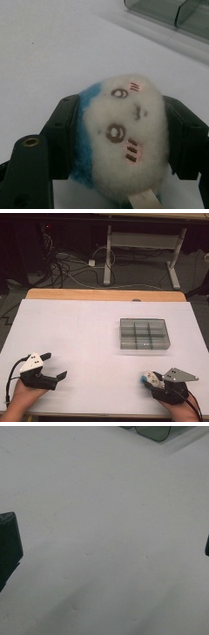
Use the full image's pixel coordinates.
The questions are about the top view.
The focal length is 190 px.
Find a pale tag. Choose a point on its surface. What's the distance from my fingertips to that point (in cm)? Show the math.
Where the fingertips would meet: pixel (118, 115), depth ≈ 11.2 cm
Pale tag: pixel (143, 199), depth ≈ 7.1 cm
Ahead = object depth - fingertip depth = 7.1 - 11.2 = -4.1 cm
Right of the fingertips ≈ 0.6 cm
Down from the fingertips ≈ 2.9 cm
Distance = √(ahead² + right² + down²) = √((-4.1)² + 0.6² + 2.9²) = 5.1 cm
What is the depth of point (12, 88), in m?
0.154
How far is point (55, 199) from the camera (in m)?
0.104
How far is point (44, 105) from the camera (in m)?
0.142
